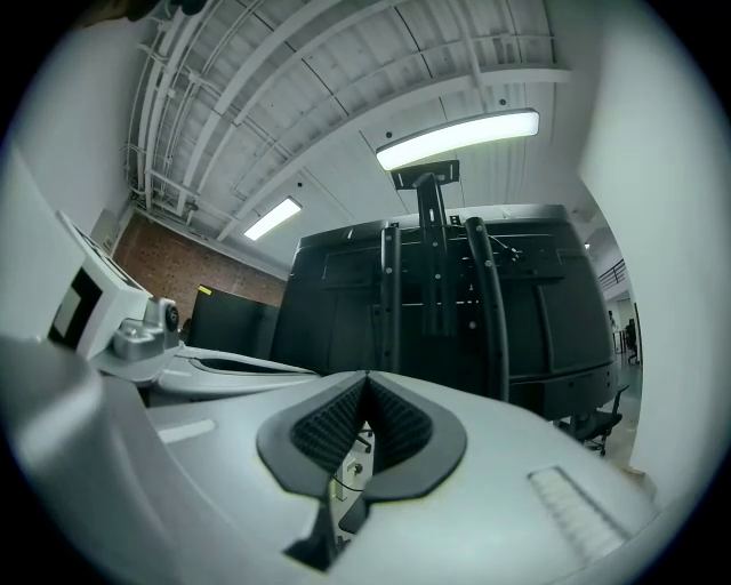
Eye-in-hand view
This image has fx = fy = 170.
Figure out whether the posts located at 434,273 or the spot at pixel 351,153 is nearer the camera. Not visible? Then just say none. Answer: The posts located at 434,273.
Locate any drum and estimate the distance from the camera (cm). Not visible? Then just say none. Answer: none
